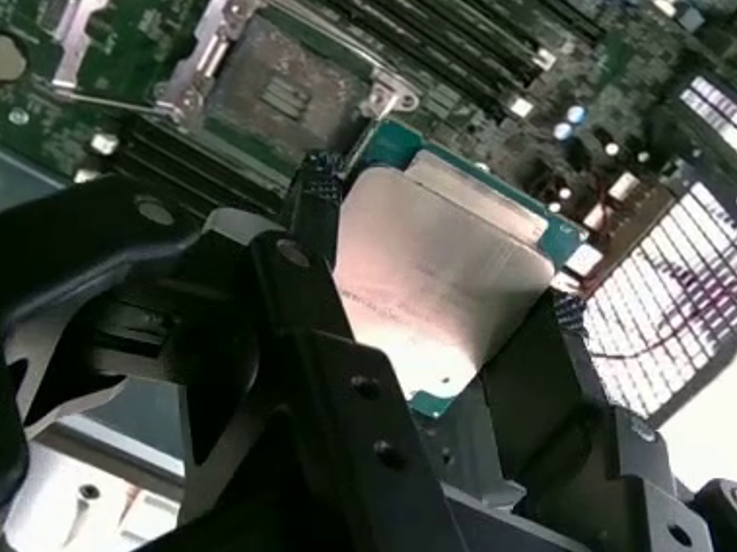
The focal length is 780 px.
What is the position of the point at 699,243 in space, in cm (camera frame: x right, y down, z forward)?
(13.1, -1.3, 30.6)

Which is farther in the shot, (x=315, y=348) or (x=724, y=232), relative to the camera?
(x=724, y=232)

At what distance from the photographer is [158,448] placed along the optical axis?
0.864 ft

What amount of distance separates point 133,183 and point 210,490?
45 millimetres

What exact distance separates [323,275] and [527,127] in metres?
0.270

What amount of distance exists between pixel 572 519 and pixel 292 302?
0.049m

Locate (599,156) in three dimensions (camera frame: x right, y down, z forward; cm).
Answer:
(10.8, -5.5, 36.2)

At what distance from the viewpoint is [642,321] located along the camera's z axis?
1.013 ft

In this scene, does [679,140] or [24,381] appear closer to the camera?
[24,381]

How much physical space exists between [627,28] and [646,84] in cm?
2.8

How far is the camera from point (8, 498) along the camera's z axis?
6.3cm

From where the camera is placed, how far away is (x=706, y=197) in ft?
1.050

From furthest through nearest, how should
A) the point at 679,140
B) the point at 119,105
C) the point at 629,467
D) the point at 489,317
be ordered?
the point at 679,140 > the point at 119,105 > the point at 489,317 > the point at 629,467

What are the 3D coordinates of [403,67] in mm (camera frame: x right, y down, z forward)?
(15, -92, 345)

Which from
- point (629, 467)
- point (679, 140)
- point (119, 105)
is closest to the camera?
point (629, 467)

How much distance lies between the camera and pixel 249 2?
1.077ft

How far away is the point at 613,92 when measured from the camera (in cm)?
35.1

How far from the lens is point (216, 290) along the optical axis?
0.105 m

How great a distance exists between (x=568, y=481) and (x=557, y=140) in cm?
27.0

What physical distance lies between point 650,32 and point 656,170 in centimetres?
6.0

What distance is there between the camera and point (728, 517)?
0.342ft

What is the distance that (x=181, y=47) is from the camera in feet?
1.119

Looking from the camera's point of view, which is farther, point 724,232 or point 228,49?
point 228,49
